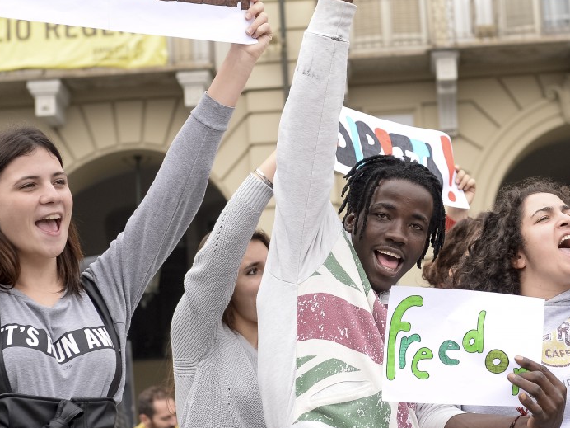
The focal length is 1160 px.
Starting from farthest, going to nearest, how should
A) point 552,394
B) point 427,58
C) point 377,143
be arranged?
point 427,58
point 377,143
point 552,394

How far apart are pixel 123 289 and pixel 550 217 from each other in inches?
52.8

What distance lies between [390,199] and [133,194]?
1497cm

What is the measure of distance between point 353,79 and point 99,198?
5435 millimetres

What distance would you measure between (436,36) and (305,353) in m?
11.6

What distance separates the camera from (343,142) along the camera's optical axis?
14.4 ft

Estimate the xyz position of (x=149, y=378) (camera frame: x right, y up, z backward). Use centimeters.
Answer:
(-198, -241, -1733)

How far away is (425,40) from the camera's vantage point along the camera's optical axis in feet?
46.8

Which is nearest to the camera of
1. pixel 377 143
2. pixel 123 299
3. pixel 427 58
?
pixel 123 299

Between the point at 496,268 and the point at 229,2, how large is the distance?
1194mm

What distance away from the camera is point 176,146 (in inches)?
133

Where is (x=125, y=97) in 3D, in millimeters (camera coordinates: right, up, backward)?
(-2041, 1492, -15036)

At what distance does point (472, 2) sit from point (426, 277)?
9.98m

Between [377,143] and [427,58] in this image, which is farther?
[427,58]

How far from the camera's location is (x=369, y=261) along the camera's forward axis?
122 inches

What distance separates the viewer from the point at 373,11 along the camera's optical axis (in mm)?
14517

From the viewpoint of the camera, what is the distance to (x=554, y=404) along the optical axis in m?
2.77

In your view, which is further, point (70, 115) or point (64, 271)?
point (70, 115)

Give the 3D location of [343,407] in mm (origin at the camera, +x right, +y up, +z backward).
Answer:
(139, -461, -2775)

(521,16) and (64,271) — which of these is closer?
(64,271)

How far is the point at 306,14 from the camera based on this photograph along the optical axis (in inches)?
562

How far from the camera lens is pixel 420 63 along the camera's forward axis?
1431 cm

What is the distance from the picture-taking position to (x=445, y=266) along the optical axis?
4581 mm
